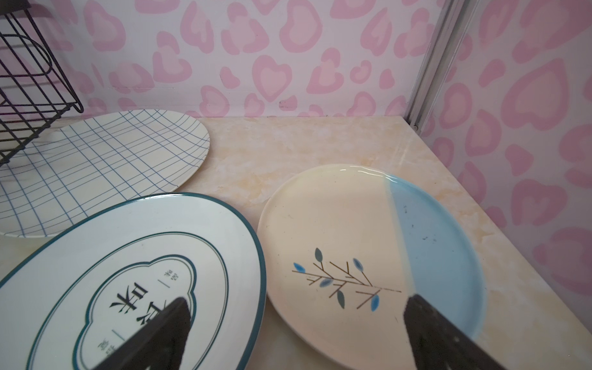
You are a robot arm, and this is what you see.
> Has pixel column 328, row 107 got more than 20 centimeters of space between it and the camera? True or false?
true
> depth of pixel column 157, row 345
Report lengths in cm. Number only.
7.6
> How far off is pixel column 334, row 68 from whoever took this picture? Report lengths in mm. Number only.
402
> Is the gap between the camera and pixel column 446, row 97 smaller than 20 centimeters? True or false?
false
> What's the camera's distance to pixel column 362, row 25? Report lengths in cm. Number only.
36.3
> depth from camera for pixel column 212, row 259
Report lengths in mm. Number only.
205
